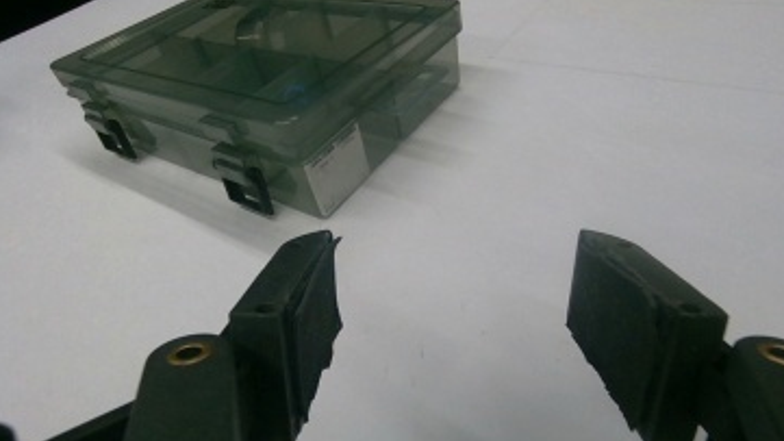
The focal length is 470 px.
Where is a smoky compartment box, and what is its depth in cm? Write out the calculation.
Location: (268, 55)
Edge pixels: (83, 105), (437, 105)
Span in pixels = 437 - 83 = 354 px
Physical span ≈ 19.5 cm
Distance from the camera = focal length * physical span / span in pixels = 470 * 19.5 / 354 = 25.9 cm
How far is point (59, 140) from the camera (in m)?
0.309
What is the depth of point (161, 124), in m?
0.228
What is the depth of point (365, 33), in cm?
25.6
